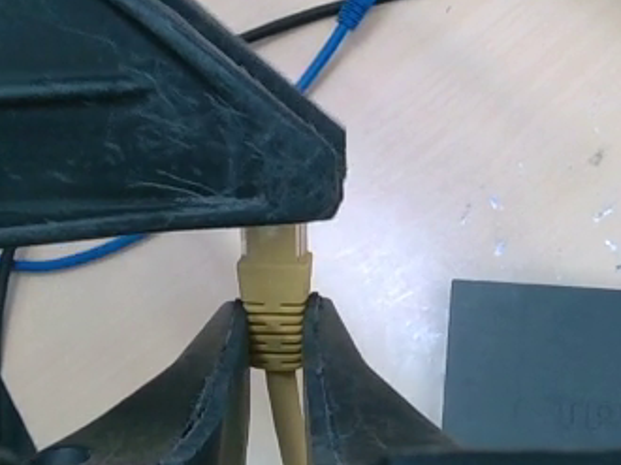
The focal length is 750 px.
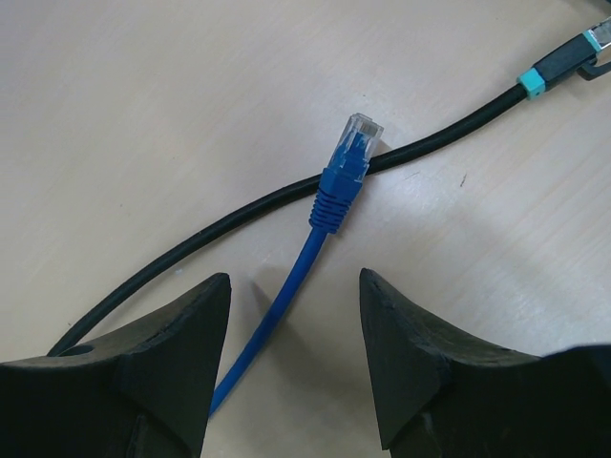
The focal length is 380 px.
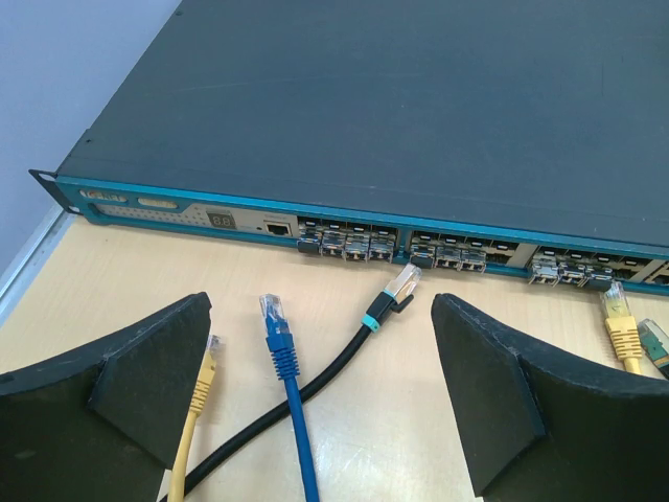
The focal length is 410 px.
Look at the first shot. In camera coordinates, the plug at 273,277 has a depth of 0.14 m.
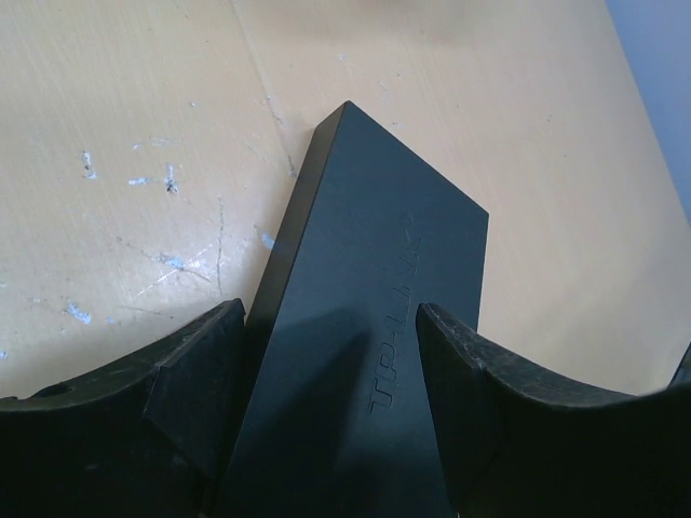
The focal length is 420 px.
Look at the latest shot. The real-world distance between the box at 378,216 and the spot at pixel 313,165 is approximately 0.03 m.
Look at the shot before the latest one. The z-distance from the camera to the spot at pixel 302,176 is 0.23 m.
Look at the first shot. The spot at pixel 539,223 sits 0.33 m from the camera.
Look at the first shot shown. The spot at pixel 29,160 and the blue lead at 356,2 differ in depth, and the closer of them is the spot at pixel 29,160.
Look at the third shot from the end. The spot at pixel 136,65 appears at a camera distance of 0.18 m.
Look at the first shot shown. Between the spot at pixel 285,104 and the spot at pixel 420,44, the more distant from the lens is the spot at pixel 420,44.
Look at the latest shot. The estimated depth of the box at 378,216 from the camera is 0.17 m.
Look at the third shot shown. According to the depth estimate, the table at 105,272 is 0.25 m from the camera.
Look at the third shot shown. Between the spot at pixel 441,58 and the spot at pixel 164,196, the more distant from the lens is the spot at pixel 441,58.
